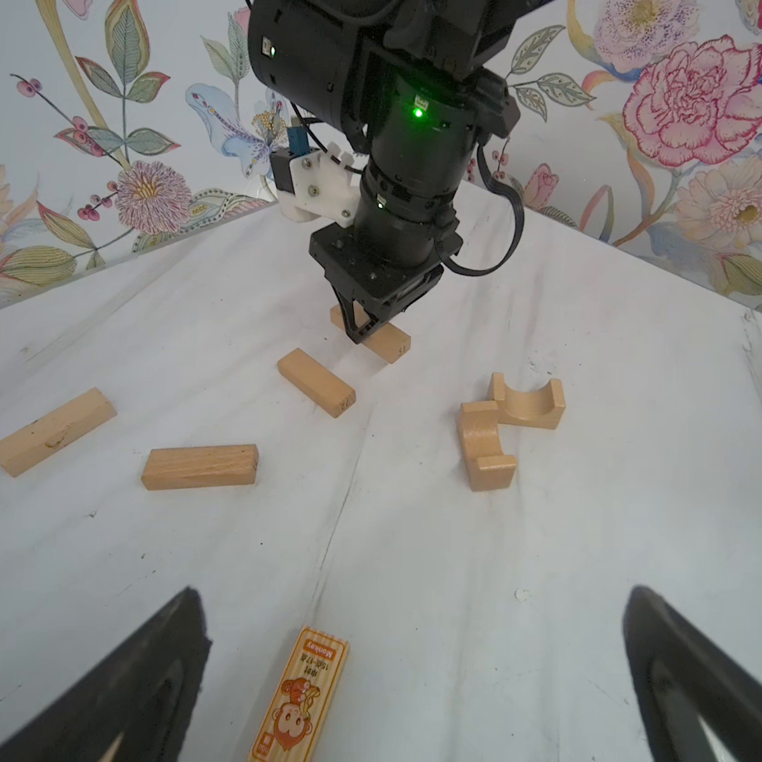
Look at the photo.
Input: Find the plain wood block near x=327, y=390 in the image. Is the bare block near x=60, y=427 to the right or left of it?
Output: Left
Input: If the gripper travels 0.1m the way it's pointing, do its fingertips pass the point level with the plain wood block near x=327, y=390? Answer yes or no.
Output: No
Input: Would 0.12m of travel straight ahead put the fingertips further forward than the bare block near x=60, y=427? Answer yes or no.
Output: No
